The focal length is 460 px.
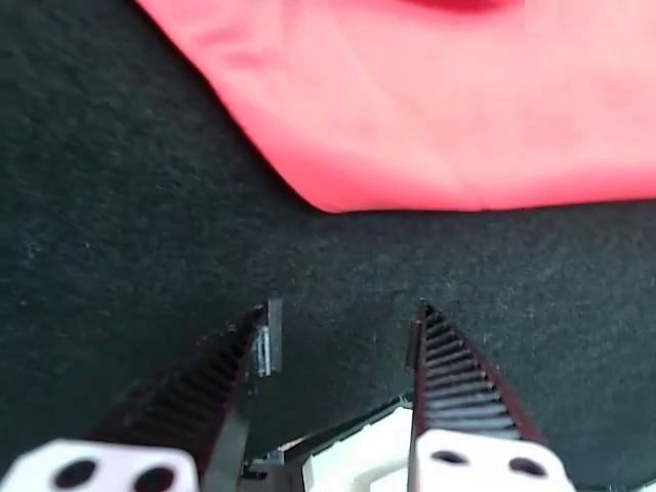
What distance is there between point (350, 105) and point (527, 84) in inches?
2.12

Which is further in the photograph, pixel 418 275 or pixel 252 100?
pixel 418 275

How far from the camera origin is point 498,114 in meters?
0.139

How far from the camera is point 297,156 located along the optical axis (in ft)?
0.426

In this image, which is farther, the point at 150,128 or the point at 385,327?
the point at 385,327

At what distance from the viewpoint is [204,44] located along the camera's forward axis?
114 millimetres

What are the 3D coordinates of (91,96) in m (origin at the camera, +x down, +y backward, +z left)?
(-0.035, -0.115, 0.056)

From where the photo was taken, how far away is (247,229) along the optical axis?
14.4 cm

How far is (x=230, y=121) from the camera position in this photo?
0.125 m

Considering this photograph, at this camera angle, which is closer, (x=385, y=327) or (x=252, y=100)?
(x=252, y=100)

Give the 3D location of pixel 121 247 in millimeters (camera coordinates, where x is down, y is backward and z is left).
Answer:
(3, -142, 59)

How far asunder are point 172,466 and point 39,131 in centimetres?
9.1

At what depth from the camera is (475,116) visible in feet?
0.452

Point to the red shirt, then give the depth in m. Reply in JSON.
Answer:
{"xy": [441, 112], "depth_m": 0.135}

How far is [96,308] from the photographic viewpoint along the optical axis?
6.06 inches

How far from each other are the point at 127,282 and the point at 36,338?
4.0 cm

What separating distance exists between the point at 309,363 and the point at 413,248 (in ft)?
0.208

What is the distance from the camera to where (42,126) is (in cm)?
11.8
